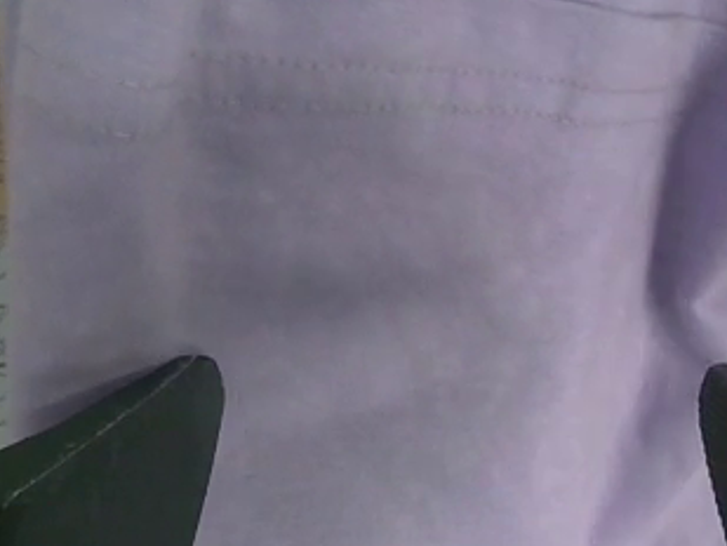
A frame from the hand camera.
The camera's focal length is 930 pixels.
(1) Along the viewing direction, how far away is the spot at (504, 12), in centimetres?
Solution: It's about 15.2 centimetres away.
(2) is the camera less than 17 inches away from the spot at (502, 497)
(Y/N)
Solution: Y
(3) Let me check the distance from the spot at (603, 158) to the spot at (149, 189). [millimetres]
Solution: It comes to 83 millimetres.
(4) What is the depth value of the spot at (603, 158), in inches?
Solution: Its depth is about 6.7 inches.
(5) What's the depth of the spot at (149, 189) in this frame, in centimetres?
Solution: About 13.8 centimetres from the camera.
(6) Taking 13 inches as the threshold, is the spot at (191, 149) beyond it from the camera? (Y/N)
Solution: N
